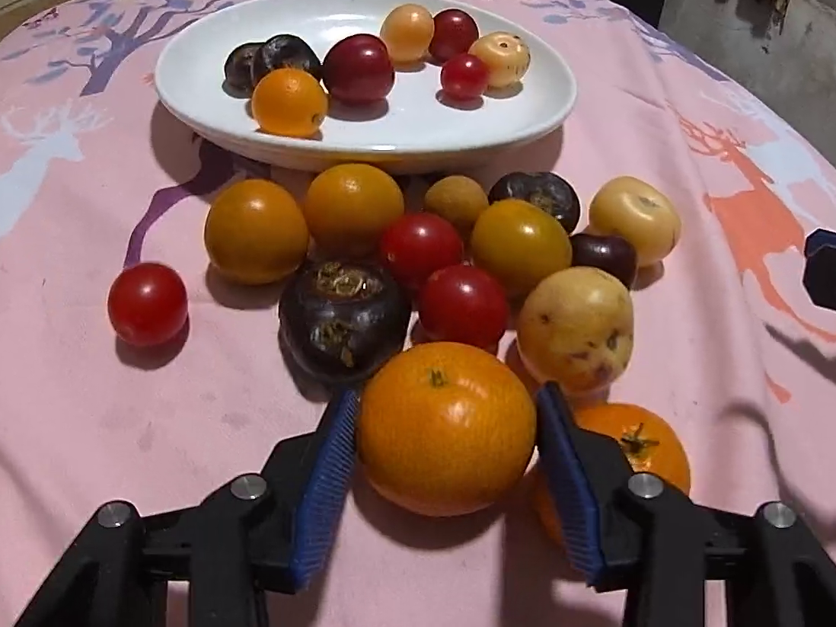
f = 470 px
Looking at the orange @ 445,415, would the white plate @ 423,130 have to come closer to the camera or go farther from it to end up there?
A: closer
B: farther
A
The dark fruit @ 343,315 doesn't move. Which direction in the frame, up or down, does the orange @ 445,415 have to travel to reach it?
A: up
B: down
A
Would the orange @ 445,415 turn out narrow enough for fingers spreading to 0.1 meters?
A: No
B: Yes
B
If the white plate @ 423,130 were pushed to the dark fruit @ 343,315, would it move closer to the viewer or farther from the viewer?
A: closer
B: farther
A
To be placed on the white plate @ 423,130, does the dark fruit @ 343,315 have to go down or up in the frame?
A: up
B: down
A
